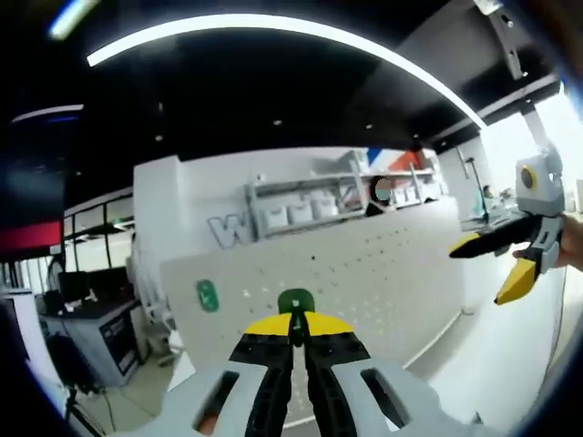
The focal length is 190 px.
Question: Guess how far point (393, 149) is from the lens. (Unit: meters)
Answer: 3.75 meters

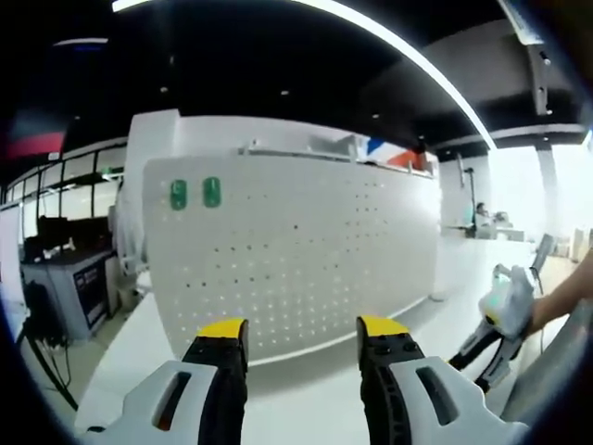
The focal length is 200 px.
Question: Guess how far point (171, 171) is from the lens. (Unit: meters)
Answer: 0.24 meters

